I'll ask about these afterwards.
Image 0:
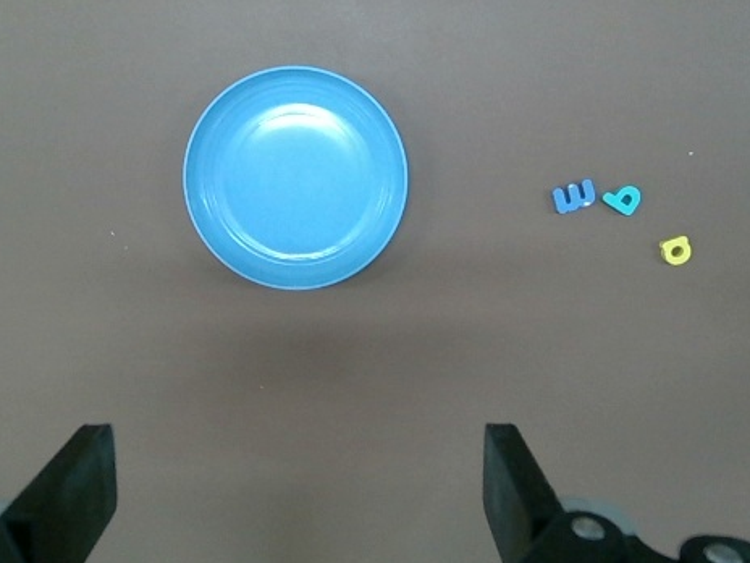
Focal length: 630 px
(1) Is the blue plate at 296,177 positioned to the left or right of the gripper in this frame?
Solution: left
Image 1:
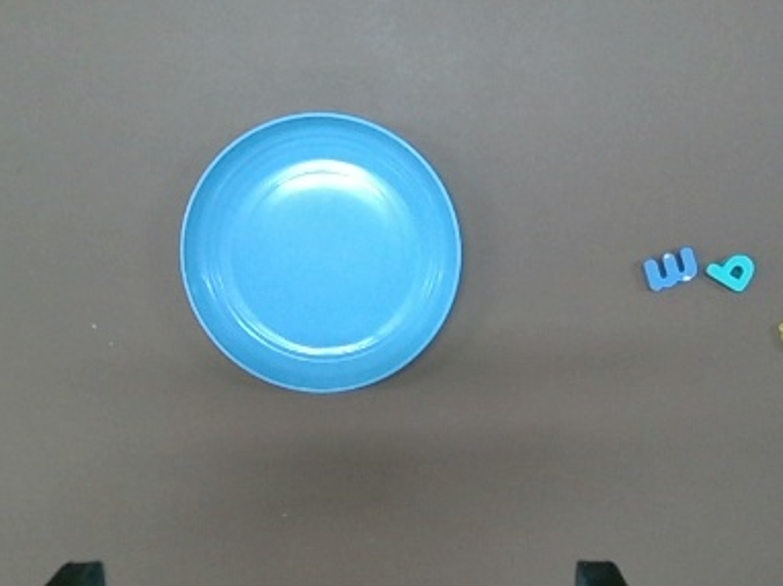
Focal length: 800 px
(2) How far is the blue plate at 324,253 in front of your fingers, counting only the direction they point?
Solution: 41.4 cm
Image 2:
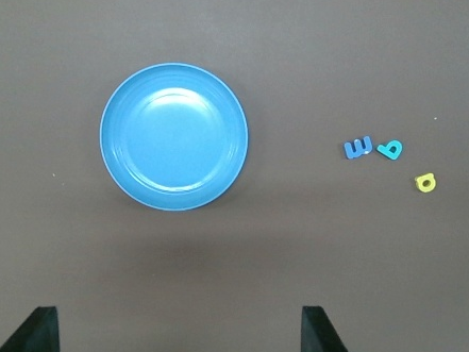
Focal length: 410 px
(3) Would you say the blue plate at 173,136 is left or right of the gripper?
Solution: left
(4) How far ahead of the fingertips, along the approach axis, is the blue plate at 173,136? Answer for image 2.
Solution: 40.6 cm
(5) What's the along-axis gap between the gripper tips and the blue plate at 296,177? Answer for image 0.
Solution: 40.7 cm
